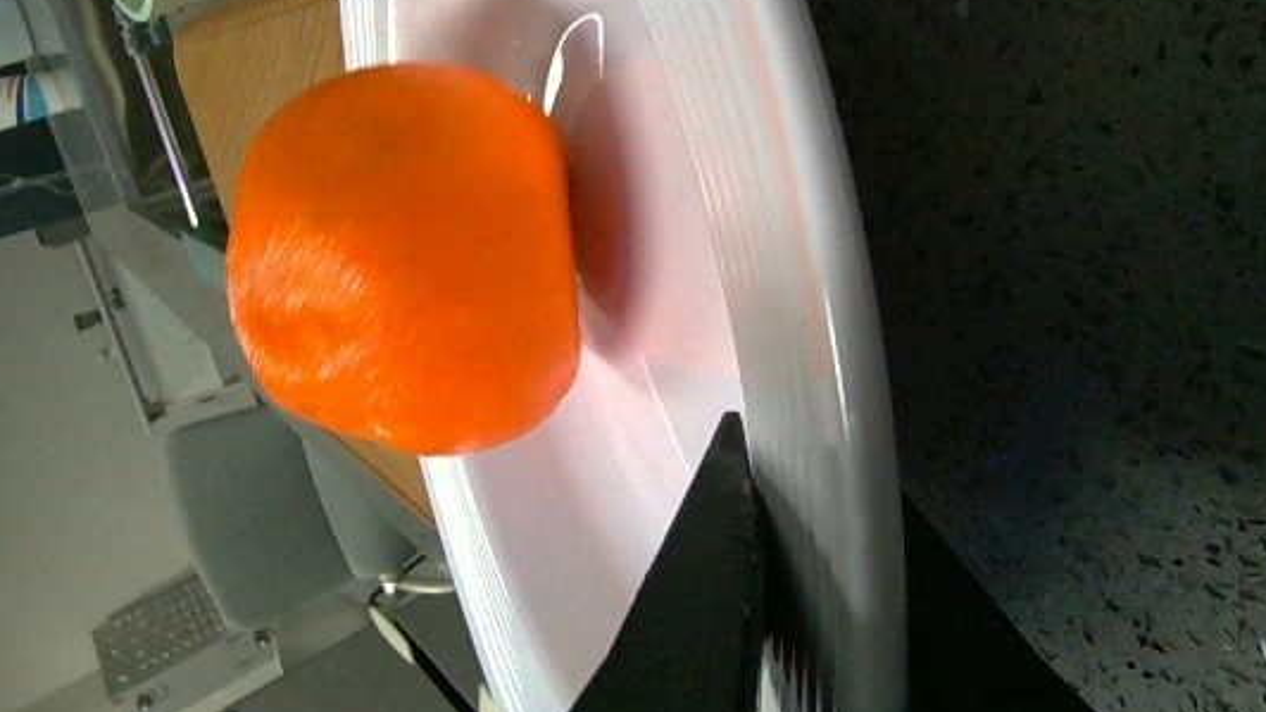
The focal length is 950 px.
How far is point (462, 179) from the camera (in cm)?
15.2
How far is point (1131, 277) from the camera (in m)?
0.10
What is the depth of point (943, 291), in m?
0.13
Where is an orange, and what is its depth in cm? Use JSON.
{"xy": [400, 241], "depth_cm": 14.6}
